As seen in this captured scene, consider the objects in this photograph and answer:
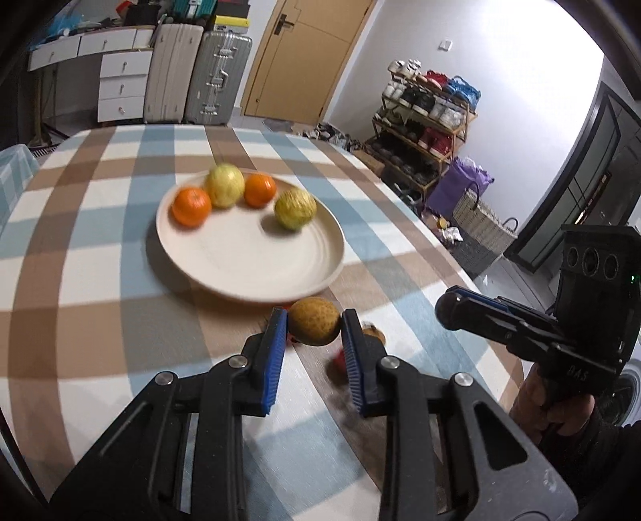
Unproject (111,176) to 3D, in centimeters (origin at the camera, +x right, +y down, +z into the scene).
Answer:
(-31.6, -11.7, 27.4)

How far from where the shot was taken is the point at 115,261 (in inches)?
7.66

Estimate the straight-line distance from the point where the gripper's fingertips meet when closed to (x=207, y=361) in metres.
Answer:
0.112

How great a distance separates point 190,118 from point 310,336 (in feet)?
6.443

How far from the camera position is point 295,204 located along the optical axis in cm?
29.6

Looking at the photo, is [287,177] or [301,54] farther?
[301,54]

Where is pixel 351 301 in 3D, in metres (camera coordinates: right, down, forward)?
(0.044, 0.059, 0.282)

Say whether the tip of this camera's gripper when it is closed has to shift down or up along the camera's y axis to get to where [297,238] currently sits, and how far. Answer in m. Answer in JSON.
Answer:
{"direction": "up", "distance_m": 0.052}

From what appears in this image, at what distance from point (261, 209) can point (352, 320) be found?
25.7 centimetres

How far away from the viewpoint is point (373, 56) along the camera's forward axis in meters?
2.195

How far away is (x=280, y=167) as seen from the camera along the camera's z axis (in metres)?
0.467

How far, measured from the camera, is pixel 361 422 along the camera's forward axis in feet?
0.586

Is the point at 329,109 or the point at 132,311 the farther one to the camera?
the point at 329,109

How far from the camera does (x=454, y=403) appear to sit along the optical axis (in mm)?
55

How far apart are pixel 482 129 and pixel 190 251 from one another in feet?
7.013

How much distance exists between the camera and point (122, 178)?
0.921 ft

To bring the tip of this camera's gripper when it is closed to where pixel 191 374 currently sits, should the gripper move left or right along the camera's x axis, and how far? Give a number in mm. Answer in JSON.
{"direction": "left", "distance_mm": 98}

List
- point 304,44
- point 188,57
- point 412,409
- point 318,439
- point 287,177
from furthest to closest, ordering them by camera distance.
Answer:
point 304,44 > point 188,57 > point 287,177 > point 318,439 > point 412,409

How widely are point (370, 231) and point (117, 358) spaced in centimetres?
39.5

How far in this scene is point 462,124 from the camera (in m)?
1.389

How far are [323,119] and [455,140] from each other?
1.918 m

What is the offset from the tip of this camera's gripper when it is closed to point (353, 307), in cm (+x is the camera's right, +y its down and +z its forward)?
(4.5, 3.0, 14.6)

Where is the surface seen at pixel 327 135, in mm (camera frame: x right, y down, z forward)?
(144, -1267, 2485)

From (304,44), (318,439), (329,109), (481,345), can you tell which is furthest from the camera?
(329,109)

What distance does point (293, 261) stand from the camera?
289 millimetres

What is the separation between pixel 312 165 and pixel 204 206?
32.8 centimetres

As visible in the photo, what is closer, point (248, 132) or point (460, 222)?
point (248, 132)
